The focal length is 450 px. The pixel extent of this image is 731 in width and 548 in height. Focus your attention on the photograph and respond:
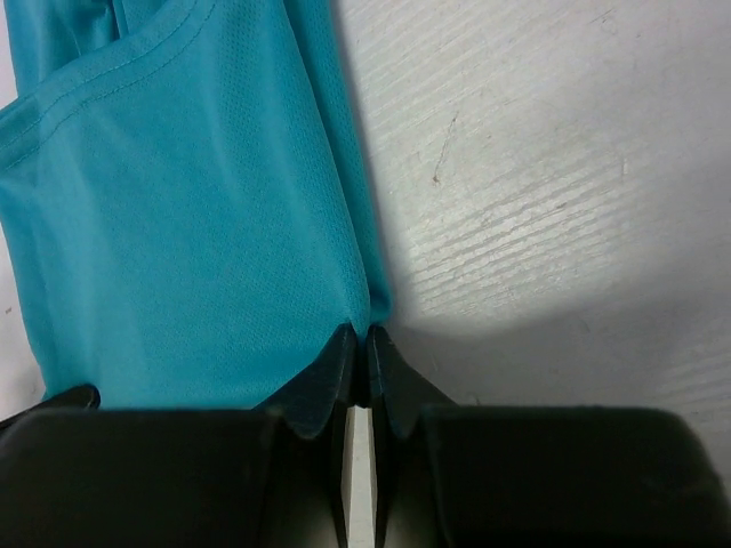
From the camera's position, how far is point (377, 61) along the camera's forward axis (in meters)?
0.141

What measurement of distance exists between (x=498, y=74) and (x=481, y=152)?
0.021m

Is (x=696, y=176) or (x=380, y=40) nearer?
(x=696, y=176)

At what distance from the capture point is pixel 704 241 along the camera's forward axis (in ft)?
0.333

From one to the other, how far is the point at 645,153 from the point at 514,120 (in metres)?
0.033

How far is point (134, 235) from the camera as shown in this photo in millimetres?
198

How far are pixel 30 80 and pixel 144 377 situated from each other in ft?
0.537

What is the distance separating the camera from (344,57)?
147mm

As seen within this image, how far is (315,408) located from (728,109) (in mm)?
108

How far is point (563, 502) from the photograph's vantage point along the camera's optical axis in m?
0.029

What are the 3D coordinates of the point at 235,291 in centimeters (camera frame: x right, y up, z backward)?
(-4.8, -0.7, -16.9)

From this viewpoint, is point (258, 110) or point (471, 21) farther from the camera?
point (258, 110)

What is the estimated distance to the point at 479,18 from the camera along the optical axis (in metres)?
0.123

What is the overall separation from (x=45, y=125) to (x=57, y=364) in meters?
0.128

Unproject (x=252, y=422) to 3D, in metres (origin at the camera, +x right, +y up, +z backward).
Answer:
(-0.009, -0.013, -0.038)

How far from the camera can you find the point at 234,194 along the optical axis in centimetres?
16.3

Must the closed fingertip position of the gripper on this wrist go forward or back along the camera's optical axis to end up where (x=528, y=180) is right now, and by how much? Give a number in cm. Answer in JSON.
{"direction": "back", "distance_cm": 2.9}

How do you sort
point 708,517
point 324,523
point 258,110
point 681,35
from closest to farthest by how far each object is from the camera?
point 708,517
point 324,523
point 681,35
point 258,110

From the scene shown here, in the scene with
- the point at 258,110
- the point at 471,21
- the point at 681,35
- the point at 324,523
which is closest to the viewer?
the point at 324,523

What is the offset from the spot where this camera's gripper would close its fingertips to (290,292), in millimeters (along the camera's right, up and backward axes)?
(-22, 12, -6)

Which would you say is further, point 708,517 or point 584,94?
point 584,94

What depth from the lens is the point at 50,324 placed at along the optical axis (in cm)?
24.7

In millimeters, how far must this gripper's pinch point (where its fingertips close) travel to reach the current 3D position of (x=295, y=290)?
24

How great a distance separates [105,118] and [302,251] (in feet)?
0.394

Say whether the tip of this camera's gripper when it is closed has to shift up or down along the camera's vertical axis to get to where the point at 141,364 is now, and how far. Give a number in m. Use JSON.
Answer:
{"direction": "down", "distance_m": 0.024}

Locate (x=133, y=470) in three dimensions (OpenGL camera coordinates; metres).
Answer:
(-0.016, -0.014, -0.030)

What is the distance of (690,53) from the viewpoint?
100mm
